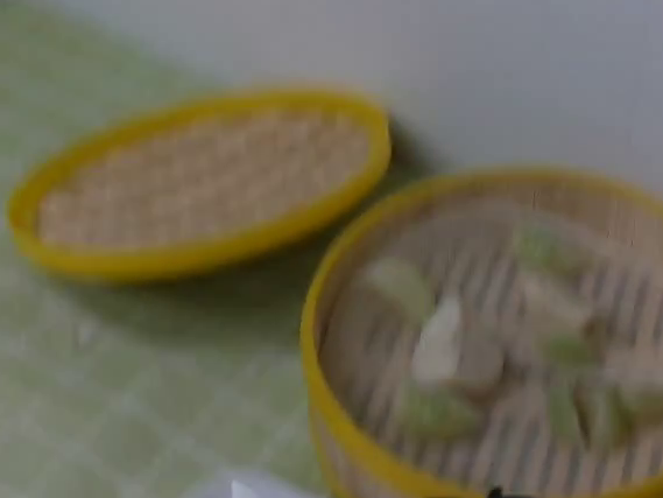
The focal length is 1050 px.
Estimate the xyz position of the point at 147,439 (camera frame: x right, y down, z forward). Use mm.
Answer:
(-117, 122, 686)

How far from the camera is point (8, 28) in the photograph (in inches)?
45.06

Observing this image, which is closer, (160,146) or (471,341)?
(471,341)

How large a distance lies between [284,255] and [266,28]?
0.574 ft

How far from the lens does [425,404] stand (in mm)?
622

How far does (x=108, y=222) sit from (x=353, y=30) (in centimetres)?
22.3

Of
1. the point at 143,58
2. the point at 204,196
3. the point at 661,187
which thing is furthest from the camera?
the point at 143,58

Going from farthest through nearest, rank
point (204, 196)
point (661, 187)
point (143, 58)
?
1. point (143, 58)
2. point (204, 196)
3. point (661, 187)

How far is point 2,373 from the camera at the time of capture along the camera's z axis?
746mm

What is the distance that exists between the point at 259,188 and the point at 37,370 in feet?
0.669

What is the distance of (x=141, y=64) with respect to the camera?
3.461 ft

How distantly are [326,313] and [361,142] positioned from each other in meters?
0.196

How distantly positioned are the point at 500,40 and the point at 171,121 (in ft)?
1.010

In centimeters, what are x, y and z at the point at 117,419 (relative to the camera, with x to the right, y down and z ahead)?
(-13.9, 11.1, 70.2)

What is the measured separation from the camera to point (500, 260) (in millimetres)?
714

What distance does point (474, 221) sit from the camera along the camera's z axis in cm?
72.7

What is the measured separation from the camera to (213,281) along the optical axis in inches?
31.97

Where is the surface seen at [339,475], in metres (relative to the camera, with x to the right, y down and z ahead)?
(0.004, 0.130, 0.603)

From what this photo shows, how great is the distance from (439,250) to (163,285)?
0.222 m

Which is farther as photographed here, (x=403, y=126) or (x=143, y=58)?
(x=143, y=58)

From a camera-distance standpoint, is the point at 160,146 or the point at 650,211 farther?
the point at 160,146

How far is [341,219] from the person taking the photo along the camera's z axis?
805 mm

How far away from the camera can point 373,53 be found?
76.9 centimetres
